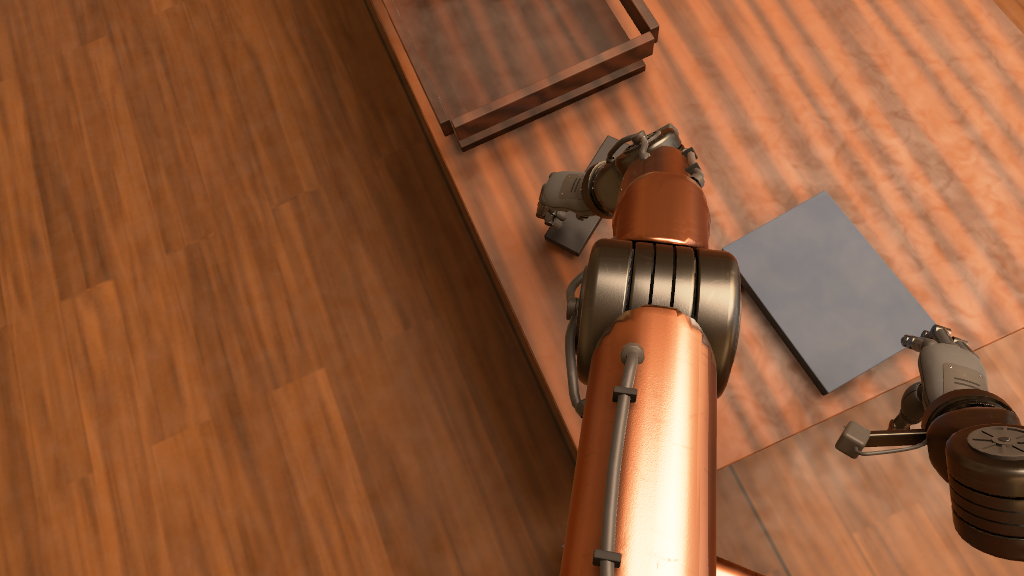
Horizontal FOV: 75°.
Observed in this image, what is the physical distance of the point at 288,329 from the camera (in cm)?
142.8

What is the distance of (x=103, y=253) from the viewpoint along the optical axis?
1546mm

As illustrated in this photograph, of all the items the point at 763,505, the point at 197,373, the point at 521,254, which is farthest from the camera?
the point at 197,373

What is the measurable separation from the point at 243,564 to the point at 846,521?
1.115 m

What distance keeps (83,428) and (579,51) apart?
1265 mm

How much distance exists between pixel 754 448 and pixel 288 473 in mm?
917

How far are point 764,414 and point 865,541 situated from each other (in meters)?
0.540

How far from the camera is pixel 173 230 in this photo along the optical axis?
154.3cm

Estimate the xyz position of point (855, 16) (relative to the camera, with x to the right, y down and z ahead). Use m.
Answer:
(0.507, -0.401, 0.988)

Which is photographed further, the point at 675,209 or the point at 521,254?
the point at 521,254

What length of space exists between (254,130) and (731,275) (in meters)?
1.477

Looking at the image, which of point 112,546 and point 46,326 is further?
point 46,326

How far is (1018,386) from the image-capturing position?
1.216m

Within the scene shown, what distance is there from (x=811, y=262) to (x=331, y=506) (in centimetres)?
96.9

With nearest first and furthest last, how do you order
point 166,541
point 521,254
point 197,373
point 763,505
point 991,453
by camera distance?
point 991,453 → point 521,254 → point 763,505 → point 166,541 → point 197,373

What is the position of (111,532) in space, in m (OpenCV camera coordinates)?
(-0.798, 0.487, 1.334)

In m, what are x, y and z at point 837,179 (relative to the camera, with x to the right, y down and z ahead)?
(0.442, -0.147, 0.910)

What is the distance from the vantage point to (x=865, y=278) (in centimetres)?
84.1

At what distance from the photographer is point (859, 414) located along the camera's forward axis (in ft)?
4.048

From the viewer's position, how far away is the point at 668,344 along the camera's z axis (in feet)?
1.179

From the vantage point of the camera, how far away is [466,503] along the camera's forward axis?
1.269 meters

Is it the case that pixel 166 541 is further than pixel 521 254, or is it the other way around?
pixel 166 541

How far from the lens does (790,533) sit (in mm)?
1185
